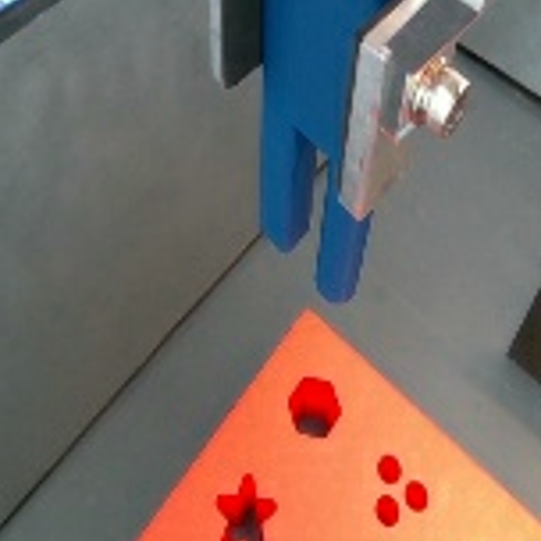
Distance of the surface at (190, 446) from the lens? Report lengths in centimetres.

about 42.4 cm

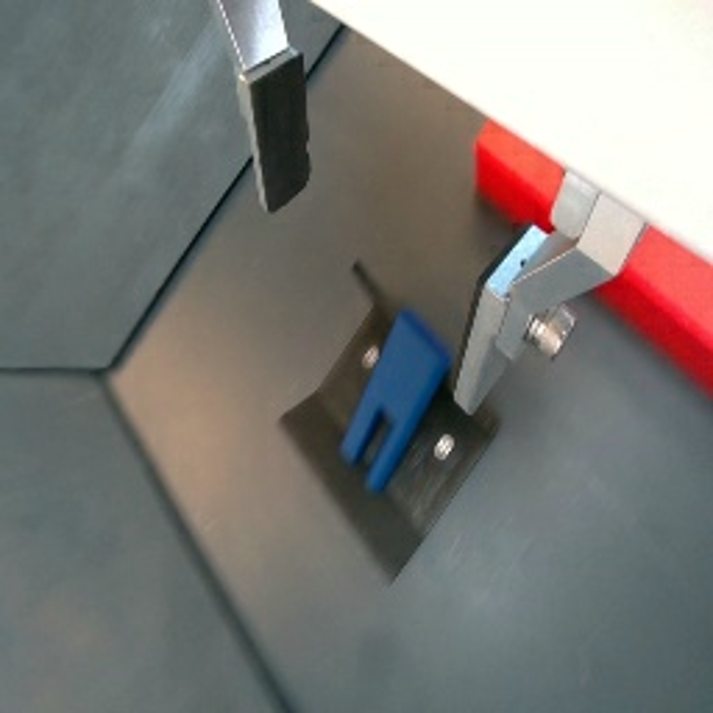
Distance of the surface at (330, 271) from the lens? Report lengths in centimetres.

about 37.4 cm

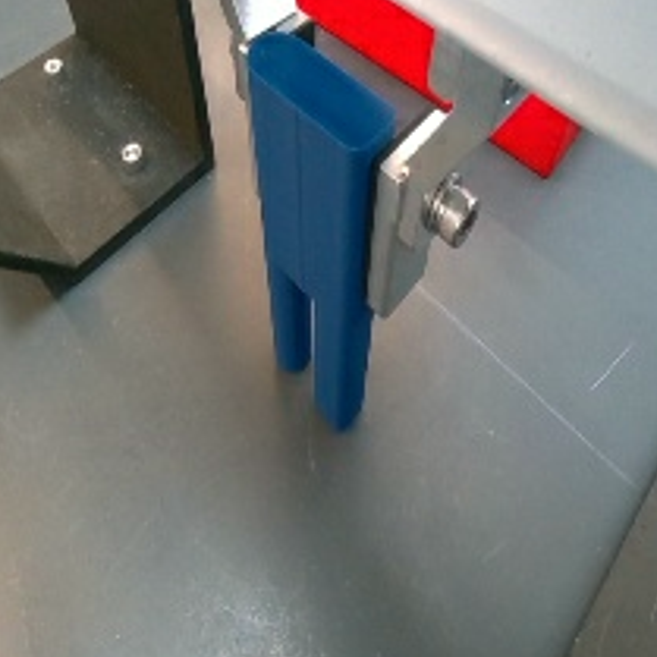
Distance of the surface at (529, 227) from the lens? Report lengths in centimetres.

about 23.1 cm

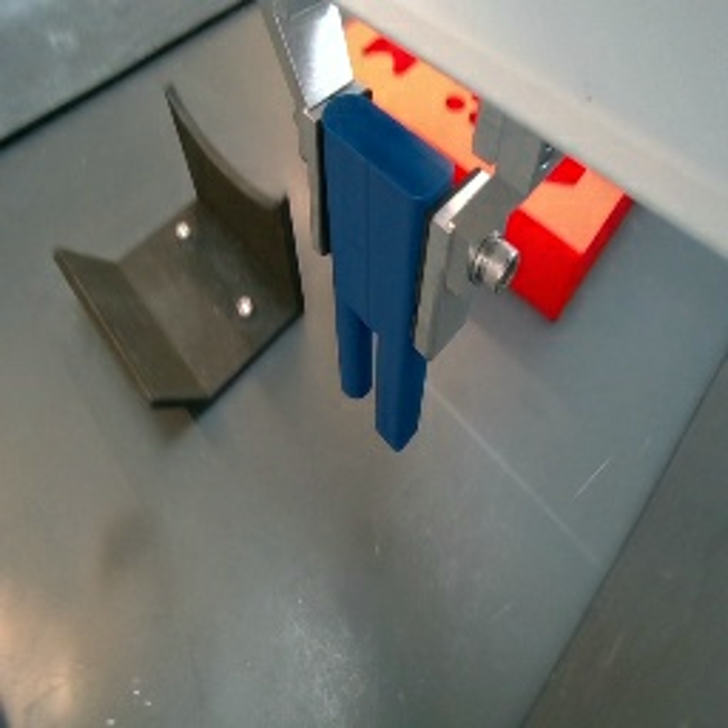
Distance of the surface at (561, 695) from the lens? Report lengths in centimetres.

about 19.1 cm

